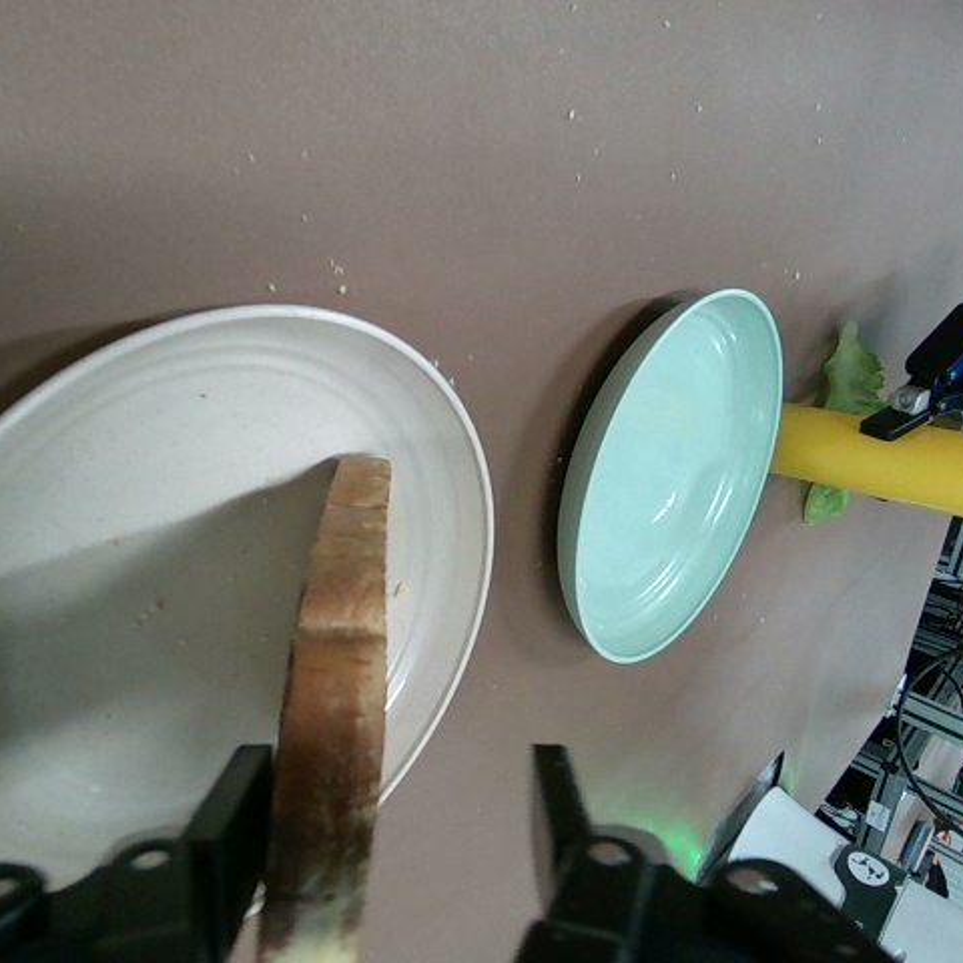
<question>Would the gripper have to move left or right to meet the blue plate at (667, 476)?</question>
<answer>Right.</answer>
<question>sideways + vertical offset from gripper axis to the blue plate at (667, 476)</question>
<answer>Right 13.0 cm, then up 4.6 cm.</answer>
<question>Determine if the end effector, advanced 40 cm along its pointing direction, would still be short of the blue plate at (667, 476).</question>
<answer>No.</answer>
